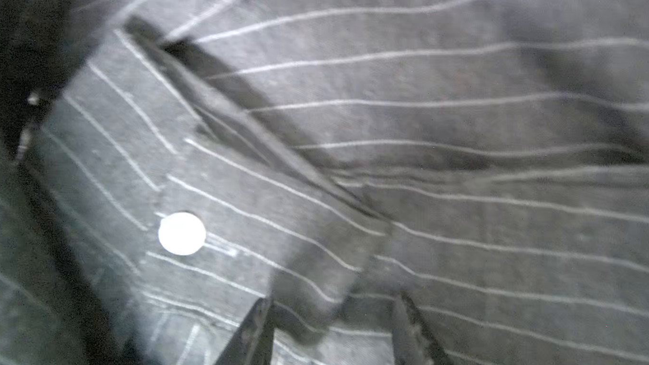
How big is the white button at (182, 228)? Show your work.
Actual size ~ 1.3 cm
Edges: (182, 212), (182, 255)
Apparent size = 255 - 212 = 43 px
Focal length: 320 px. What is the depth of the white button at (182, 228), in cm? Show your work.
Depth = focal length * actual size / apparent size = 320 * 1.3 / 43 = 9.7 cm
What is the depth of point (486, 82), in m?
0.083
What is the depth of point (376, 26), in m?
0.089
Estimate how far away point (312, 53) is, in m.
0.093
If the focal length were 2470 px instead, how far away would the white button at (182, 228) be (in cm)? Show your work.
Depth = focal length * actual size / apparent size = 2470 * 1.3 / 43 = 74.7 cm
